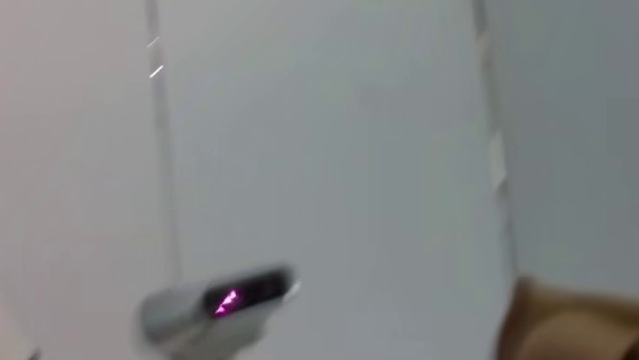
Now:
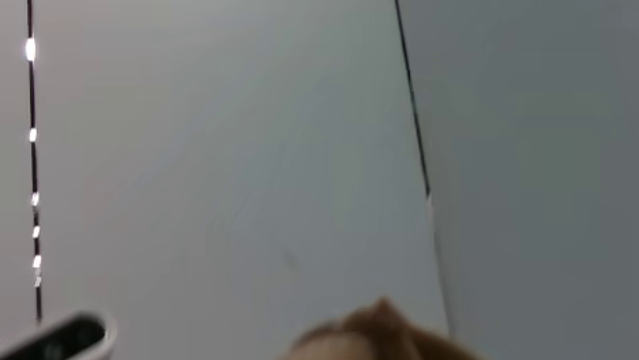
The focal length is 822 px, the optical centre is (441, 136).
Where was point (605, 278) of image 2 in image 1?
[629, 124]
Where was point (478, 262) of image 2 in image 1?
[517, 111]
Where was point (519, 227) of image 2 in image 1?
[556, 81]
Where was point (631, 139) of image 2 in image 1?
out of view
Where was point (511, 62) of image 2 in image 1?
out of view
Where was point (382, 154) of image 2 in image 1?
[433, 16]
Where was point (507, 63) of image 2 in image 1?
out of view
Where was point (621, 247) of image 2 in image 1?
out of view
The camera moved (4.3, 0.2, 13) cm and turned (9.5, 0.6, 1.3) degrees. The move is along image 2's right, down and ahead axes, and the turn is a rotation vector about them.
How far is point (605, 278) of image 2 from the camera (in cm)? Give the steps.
Match in image 1: (629, 124)
Lens distortion: small
Without the rotation = (629, 124) rotated by (-9.5, -0.6, -1.3) degrees = (623, 257)
Disparity in y = 257 - 278 = -21 px
Pixels from centre = 257 - 136 = 121 px
Depth = (focal length * move down - pixels from centre * move ahead) / disparity = (822 * 0.2 - 121 * 13) / (-21) = (164.4 - 1573) / (-21) = -1408.6 / (-21) = 67.1 cm
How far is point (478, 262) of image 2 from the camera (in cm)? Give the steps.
Match in image 1: (517, 111)
Lens distortion: small
Without the rotation = (517, 111) rotated by (-9.5, -0.6, -1.3) degrees = (510, 246)
Disparity in x = 510 - 478 = 32 px
Pixels from centre = 510 - 441 = 69 px
Depth = (focal length * move right - pixels from centre * move ahead) / disparity = (822 * 4.3 - 69 * 13) / 32 = (3534.6 - 897) / 32 = 2637.6 / 32 = 82.4 cm
